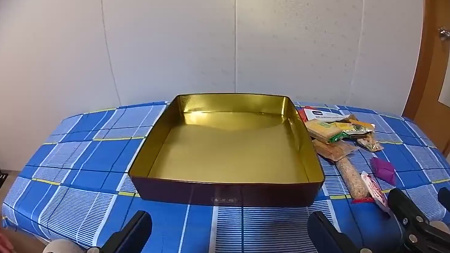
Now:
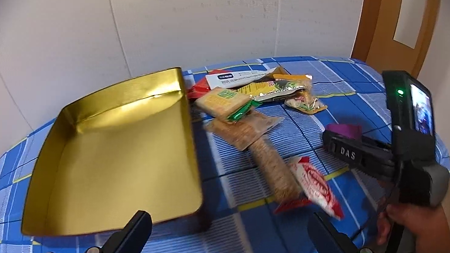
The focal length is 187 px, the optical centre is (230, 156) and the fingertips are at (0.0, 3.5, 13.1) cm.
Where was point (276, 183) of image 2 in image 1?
[355, 185]
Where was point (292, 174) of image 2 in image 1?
[364, 182]
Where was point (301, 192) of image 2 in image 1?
[369, 193]
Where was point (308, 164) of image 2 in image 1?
[372, 179]
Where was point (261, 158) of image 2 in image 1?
[345, 169]
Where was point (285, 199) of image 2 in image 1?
[360, 195]
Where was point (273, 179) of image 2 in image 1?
[353, 182]
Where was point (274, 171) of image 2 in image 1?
[354, 177]
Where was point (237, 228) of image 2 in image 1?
[329, 208]
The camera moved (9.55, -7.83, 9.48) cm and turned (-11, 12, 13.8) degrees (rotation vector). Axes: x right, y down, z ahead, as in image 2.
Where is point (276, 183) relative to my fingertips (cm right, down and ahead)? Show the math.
Same point in image 1: (355, 185)
Lens distortion: large, but it mostly cancels out here
With the camera's turn undone = (355, 185) rotated by (11, -12, -13.8) degrees = (304, 125)
Parallax in y = 125 − 183 = -58 px
Pixels from centre = 125 − 156 = -31 px
Depth = (focal length × move down − pixels from centre × move ahead) / parallax = (187 × (-7.83) − (-31) × 9.48) / (-58) = (-1464.21 − (-293.88)) / (-58) = -1170.33 / (-58) = 20.2 cm
Right of the camera ≈ 5.1 cm
Down from the camera ≈ 3.0 cm
Offset = (right, down, depth) − fingertips = (5.1, 3.0, 20.2) − (0.0, 3.5, 13.1) = (5.1, -0.5, 7.1) cm
Is that point where the fingertips would close? no
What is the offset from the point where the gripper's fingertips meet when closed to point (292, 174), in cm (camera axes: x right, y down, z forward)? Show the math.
Same point in image 1: (364, 182)
Lens distortion: large, but it mostly cancels out here
With the camera's turn undone = (364, 182) rotated by (11, -12, -13.8) degrees = (311, 120)
Parallax in y = 120 − 174 = -54 px
Pixels from centre = 120 − 156 = -36 px
Depth = (focal length × move down − pixels from centre × move ahead) / parallax = (187 × (-7.83) − (-36) × 9.48) / (-54) = (-1464.21 − (-341.28)) / (-54) = -1122.93 / (-54) = 20.8 cm
Right of the camera ≈ 7.2 cm
Down from the camera ≈ 2.1 cm
Offset = (right, down, depth) − fingertips = (7.2, 2.1, 20.8) − (0.0, 3.5, 13.1) = (7.2, -1.4, 7.7) cm
Is that point where the fingertips would close? no
